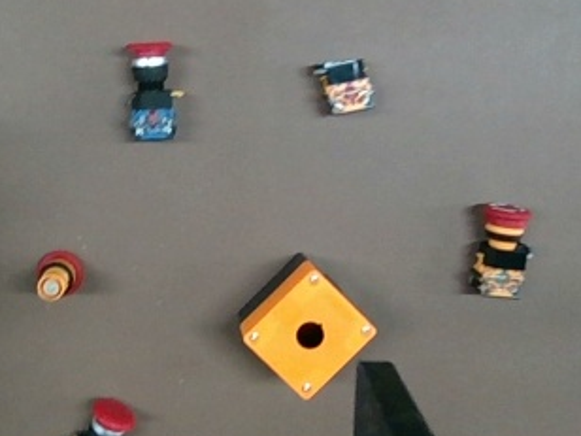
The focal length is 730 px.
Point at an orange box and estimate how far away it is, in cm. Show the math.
Pixel: (302, 327)
Edges: (267, 363), (339, 291)
Span in pixels = sqrt((339 - 267)**2 + (363 - 291)**2) = 102 px
Physical span ~ 7.8 cm
Distance from the camera = focal length * physical span / span in pixels = 730 * 7.8 / 102 = 55.8 cm
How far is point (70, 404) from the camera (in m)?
0.622
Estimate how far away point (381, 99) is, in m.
0.611
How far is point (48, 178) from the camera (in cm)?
60.8
